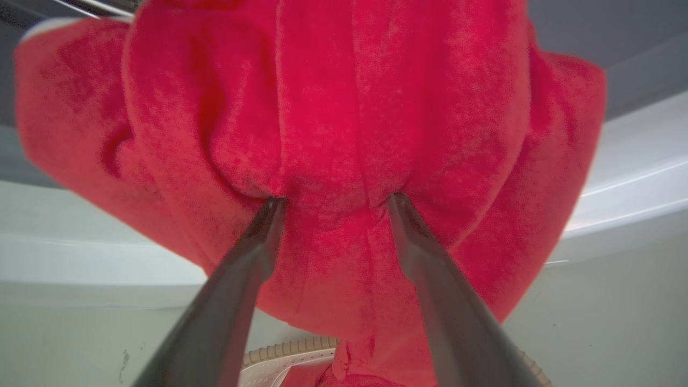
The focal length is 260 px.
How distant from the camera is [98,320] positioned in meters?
0.37

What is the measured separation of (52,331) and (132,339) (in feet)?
0.45

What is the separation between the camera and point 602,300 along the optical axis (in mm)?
362

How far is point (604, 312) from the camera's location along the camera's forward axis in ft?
1.16

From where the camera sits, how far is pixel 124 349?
352 millimetres

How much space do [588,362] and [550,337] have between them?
5.3 cm

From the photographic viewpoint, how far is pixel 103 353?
349mm

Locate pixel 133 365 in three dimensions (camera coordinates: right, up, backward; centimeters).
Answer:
(-27.9, -24.1, -34.2)

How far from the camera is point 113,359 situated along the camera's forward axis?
346 mm

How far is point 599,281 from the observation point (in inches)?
14.75

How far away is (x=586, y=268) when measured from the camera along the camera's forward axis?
15.13 inches

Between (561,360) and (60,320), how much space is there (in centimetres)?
71.3

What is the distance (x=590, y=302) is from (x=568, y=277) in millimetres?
42

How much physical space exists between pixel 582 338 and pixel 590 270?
100mm

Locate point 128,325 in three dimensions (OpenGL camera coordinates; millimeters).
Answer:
(-304, -198, -366)

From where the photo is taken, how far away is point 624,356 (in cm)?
32.7

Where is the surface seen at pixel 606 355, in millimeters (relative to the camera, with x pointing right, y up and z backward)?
(353, -226, -330)

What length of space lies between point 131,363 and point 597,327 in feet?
2.09
